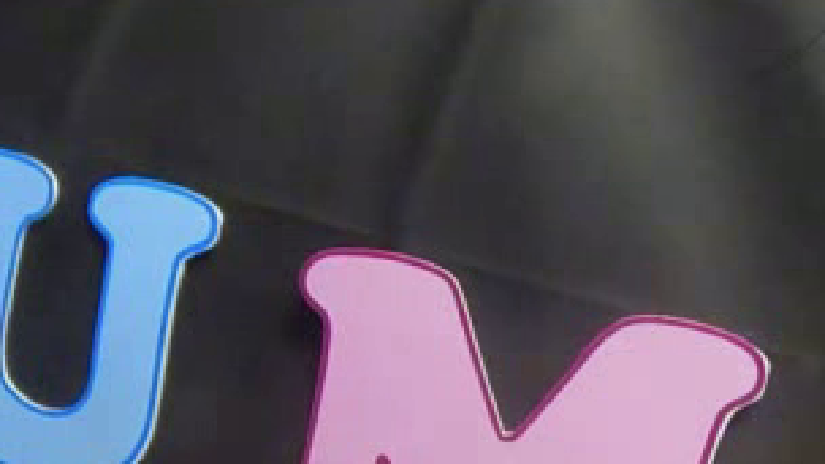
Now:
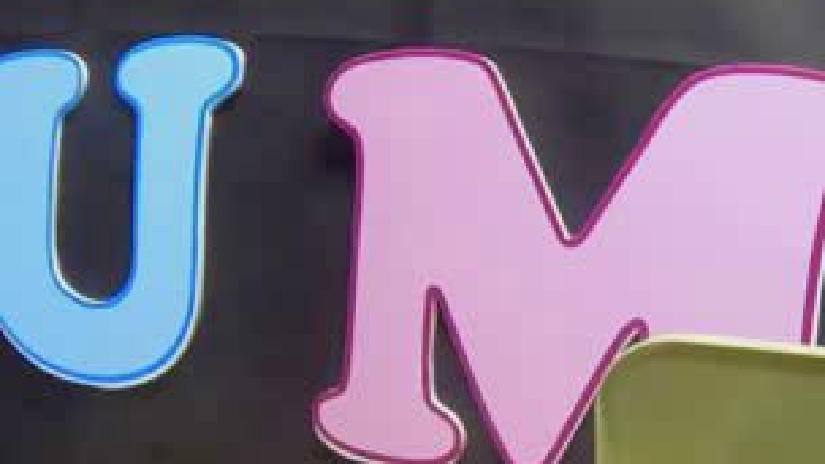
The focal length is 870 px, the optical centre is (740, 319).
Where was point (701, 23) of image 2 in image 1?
[633, 269]
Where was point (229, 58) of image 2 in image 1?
[208, 216]
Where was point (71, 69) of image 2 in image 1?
[41, 180]
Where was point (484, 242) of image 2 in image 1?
[431, 427]
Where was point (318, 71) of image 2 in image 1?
[295, 251]
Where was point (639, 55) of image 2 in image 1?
[578, 294]
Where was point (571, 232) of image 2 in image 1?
[507, 429]
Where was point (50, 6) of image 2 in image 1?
[23, 104]
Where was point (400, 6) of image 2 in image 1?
[375, 203]
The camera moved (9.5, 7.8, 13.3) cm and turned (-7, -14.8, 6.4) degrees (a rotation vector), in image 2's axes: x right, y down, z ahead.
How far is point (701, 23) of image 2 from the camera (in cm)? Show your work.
Match in image 1: (633, 269)
Lens distortion: too large to triangulate
Depth by eye ~ 46.7 cm
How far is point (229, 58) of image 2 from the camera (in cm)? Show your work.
Match in image 1: (208, 216)
Lens distortion: too large to triangulate
Depth by eye ~ 50.2 cm
